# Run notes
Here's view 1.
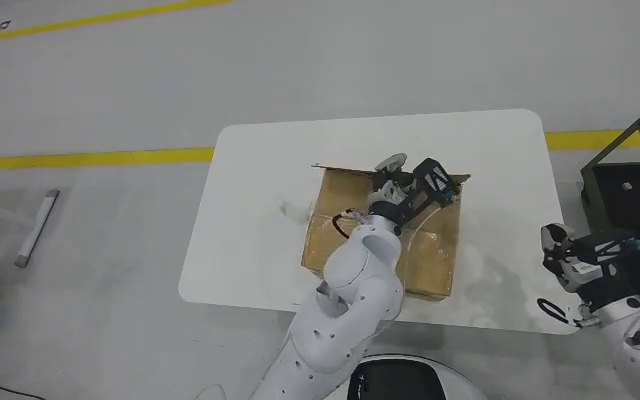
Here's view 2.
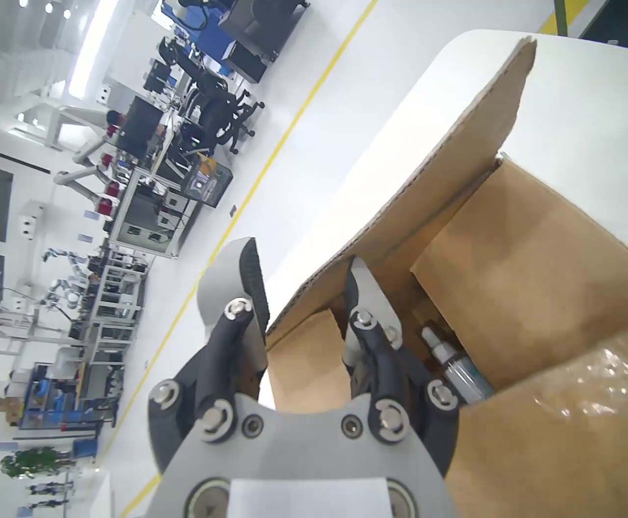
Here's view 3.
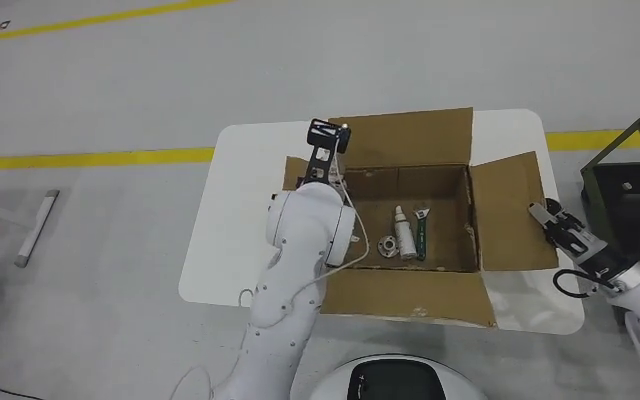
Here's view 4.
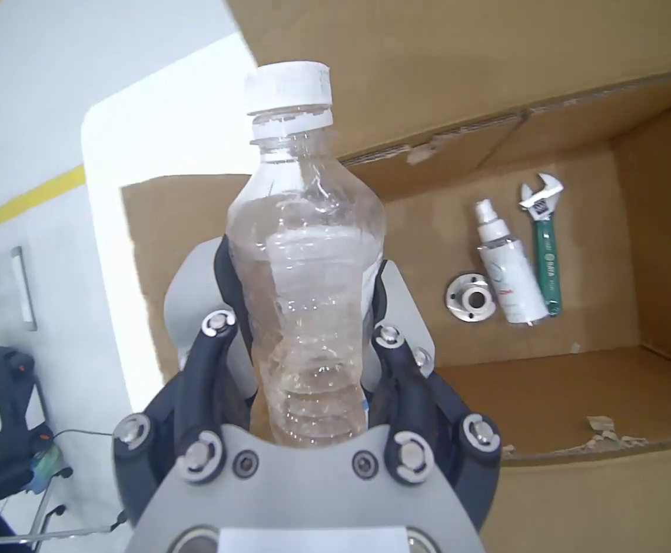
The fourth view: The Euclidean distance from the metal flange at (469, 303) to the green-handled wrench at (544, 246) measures 0.1 m.
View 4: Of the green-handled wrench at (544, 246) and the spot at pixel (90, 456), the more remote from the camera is the spot at pixel (90, 456).
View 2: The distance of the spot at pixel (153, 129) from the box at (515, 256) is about 3.8 m.
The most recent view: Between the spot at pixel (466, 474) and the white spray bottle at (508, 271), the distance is 0.3 m.
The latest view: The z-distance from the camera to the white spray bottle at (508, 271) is 0.3 m.
